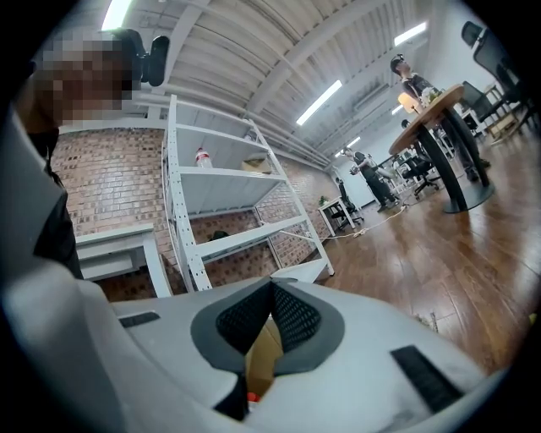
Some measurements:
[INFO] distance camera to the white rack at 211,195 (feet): 3
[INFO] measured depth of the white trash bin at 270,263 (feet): No white trash bin in this image
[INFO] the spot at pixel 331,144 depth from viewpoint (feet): 14
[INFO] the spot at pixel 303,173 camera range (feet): 11
